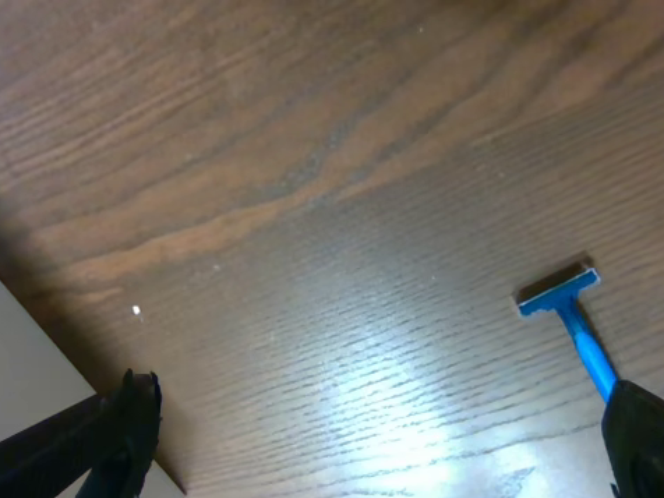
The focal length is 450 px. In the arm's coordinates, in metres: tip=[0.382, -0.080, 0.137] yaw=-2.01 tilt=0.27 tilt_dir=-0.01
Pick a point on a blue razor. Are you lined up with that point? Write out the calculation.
Blue razor: pixel (555, 297)
Going straight down, the gripper lands at: (413, 265)
Gap right in the image ≈ 0.072 m
Gap up in the image ≈ -0.013 m
Image right, in the arm's axes = (cos(yaw), sin(yaw)) = (cos(-2.01), sin(-2.01)) = (-0.425, -0.905)
Image up, in the arm's axes = (-sin(yaw), cos(yaw)) = (0.905, -0.425)
Move = gap right × image right + gap up × image up = 0.072 × (-0.425, -0.905) + (-0.013) × (0.905, -0.425) = (-0.042, -0.060) m
New position = tip + move = (0.382, -0.080) + (-0.042, -0.060) = (0.340, -0.140) m
Distance to move = √((-0.042)² + (-0.060)²) = 0.073 m
Lined up (within 0.02 m)? 0.073 ≥ 0.02, so no
